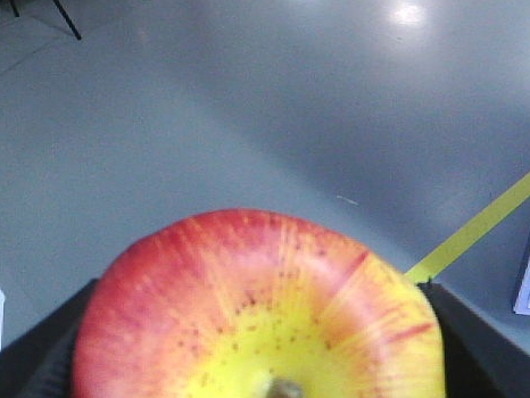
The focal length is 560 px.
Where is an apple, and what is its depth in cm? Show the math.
Pixel: (250, 341)
Edge pixels: (76, 340), (440, 340)
Apparent size = 440 - 76 = 364 px
Physical size ~ 5.9 cm
Distance = focal length * physical size / apparent size = 560 * 5.9 / 364 = 9.1 cm
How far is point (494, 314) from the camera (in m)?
1.28
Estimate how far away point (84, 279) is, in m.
1.51
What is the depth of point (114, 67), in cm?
234.1
